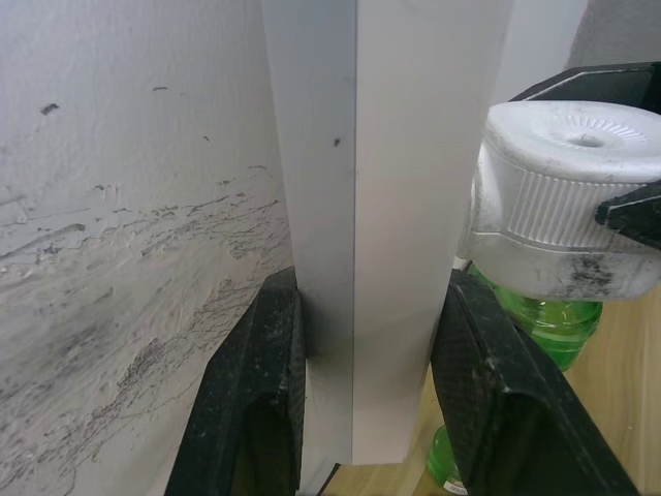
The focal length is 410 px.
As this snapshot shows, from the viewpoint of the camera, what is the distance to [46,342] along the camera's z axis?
0.12 m

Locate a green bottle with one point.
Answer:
[548, 320]

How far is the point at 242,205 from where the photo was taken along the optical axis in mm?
170

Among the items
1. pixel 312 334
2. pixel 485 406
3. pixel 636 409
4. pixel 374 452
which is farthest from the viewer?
pixel 636 409

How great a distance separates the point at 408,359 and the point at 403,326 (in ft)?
0.04

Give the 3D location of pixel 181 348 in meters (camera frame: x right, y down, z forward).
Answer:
(-0.063, 0.044, 0.173)

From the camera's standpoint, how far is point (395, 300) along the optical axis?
73mm

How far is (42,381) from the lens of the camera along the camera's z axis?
0.12 m

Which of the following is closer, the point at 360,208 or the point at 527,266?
the point at 360,208

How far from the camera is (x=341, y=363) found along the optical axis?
84 mm

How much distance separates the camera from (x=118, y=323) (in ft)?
0.46

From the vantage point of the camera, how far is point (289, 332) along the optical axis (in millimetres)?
69

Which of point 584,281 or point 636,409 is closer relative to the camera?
point 584,281

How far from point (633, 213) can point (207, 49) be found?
125mm

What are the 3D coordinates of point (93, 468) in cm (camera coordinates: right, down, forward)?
(-8.8, 8.4, 15.1)

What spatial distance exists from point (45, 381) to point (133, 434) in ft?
0.18

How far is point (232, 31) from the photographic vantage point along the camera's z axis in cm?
13.6
